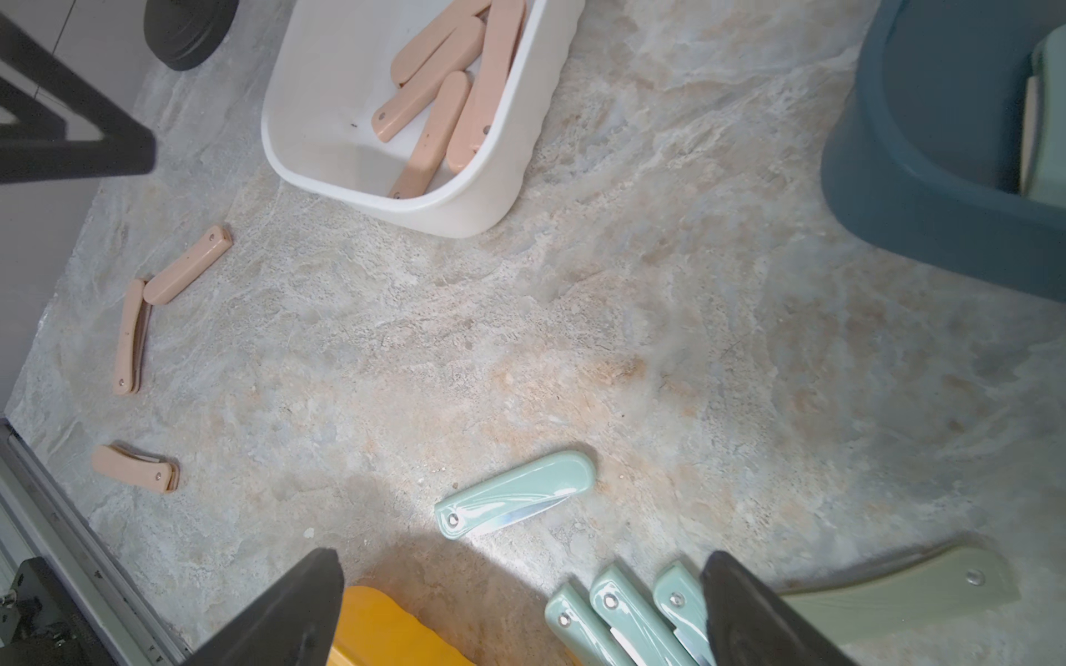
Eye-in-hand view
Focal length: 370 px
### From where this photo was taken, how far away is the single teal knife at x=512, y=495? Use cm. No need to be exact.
21 cm

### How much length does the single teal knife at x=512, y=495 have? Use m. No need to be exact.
0.10 m

